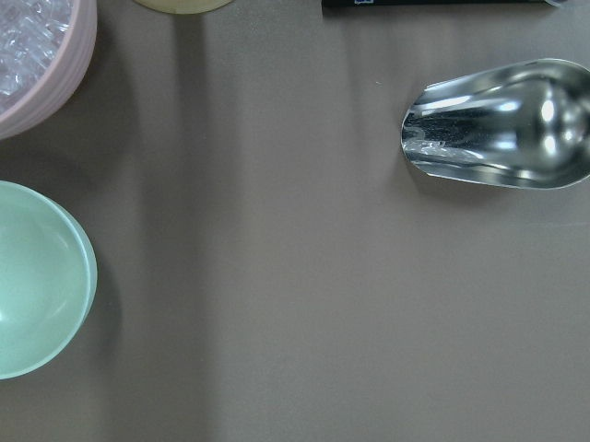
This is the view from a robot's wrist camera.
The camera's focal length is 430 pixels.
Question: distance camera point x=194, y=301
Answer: 13.6 inches

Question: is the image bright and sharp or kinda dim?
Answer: It's a bit dim and slightly soft, but objects are still easy to make out.

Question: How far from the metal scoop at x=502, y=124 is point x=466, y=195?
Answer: 2.4 inches

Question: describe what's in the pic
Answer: A grey-brown surface seen from above with a shiny metal scoop at upper right, a pale green bowl at left, a pink container of clear pieces at top left, and parts of a yellowish round item and a black object along the top edge.

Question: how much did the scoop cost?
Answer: Can't tell the price from a photo.

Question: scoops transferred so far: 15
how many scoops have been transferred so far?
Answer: 15 scoops have been transferred so far.

